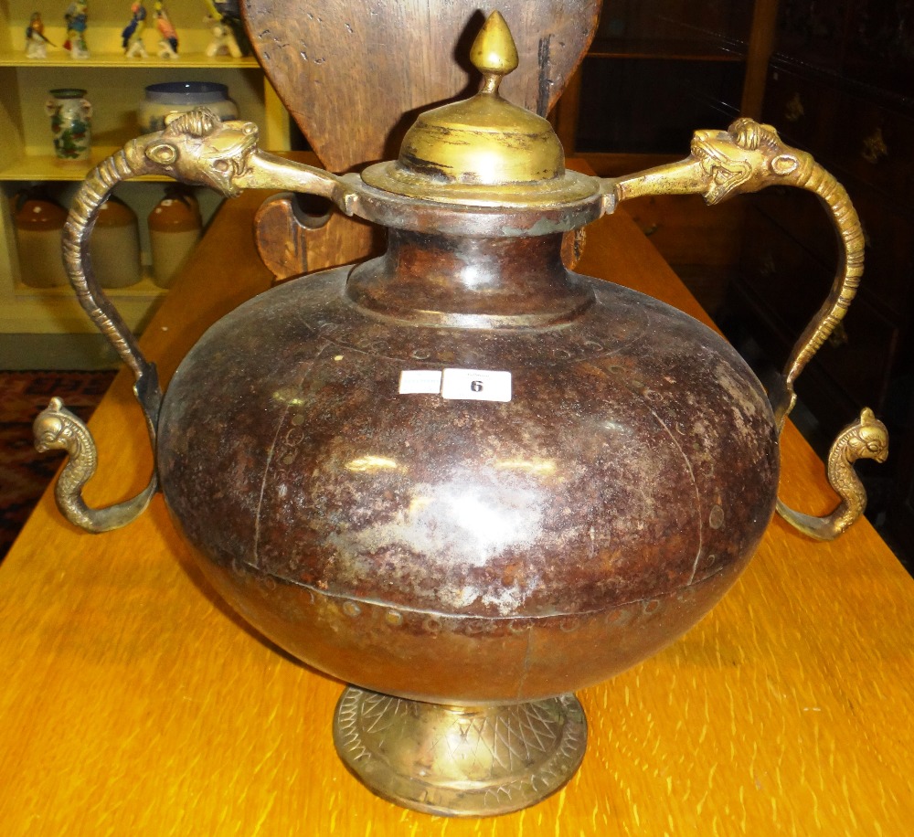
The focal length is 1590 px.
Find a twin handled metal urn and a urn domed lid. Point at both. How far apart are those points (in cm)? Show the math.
Twin handled metal urn: pixel (463, 441), depth ≈ 104.1 cm
Urn domed lid: pixel (483, 145), depth ≈ 109.7 cm
Gap in the image plane ≈ 20.4 cm
Depth gap = 109.7 − 104.1 = 5.6 cm
Straight-line distance = √(gap in the image plane² + depth gap²) = √(20.4² + 5.6²) = 21.2 cm
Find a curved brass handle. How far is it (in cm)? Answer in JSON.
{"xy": [187, 164], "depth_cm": 112.4}
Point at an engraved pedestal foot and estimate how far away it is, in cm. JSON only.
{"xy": [460, 750], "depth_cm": 124.8}
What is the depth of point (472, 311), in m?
1.124
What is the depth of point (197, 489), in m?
1.107
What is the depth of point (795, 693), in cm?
136.8
